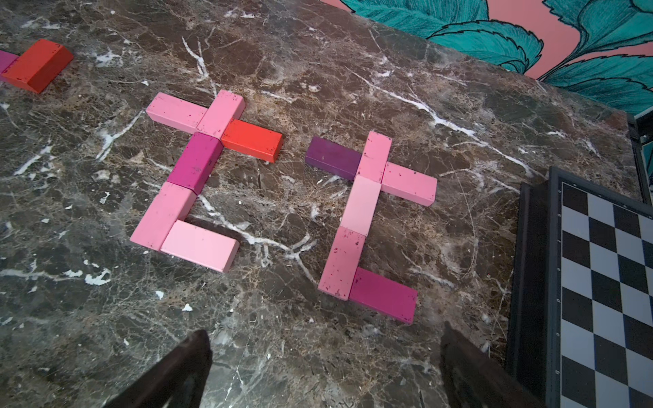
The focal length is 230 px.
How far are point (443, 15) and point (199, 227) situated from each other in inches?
18.01

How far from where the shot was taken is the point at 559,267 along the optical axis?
0.700ft

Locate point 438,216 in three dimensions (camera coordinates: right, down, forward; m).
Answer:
(0.131, 0.007, 0.261)

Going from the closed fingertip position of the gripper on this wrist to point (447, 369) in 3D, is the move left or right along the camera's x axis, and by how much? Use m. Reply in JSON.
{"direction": "right", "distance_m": 0.047}

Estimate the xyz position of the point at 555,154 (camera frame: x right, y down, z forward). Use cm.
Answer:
(31.5, -7.0, 31.0)

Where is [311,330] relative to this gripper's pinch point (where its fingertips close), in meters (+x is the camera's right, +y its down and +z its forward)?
(-0.012, 0.052, 0.113)

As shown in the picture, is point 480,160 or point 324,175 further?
point 480,160

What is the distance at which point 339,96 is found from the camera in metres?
0.306

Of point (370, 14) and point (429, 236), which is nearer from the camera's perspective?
point (429, 236)

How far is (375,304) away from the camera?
0.208 metres

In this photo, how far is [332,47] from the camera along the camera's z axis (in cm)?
33.6

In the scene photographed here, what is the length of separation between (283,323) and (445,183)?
23.3 centimetres

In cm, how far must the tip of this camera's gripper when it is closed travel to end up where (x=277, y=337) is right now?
12.9

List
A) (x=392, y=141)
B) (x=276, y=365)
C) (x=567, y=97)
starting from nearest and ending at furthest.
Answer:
(x=276, y=365), (x=392, y=141), (x=567, y=97)

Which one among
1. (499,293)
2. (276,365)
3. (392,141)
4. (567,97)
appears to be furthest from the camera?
(567,97)

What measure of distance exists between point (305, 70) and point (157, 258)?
0.277 meters

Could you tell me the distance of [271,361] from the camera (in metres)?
0.197

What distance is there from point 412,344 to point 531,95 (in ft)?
1.259

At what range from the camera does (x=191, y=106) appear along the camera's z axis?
10.28 inches

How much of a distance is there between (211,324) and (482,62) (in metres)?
0.494

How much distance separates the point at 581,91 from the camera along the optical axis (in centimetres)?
38.4

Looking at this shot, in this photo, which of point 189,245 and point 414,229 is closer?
point 189,245

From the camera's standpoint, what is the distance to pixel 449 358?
0.285 ft

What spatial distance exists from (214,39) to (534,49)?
0.486 metres

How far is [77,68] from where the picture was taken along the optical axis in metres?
0.278

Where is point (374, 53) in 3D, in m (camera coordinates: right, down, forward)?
(0.077, -0.217, 0.341)

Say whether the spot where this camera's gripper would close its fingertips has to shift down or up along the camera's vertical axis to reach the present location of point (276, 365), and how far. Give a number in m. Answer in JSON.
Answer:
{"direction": "down", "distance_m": 0.074}
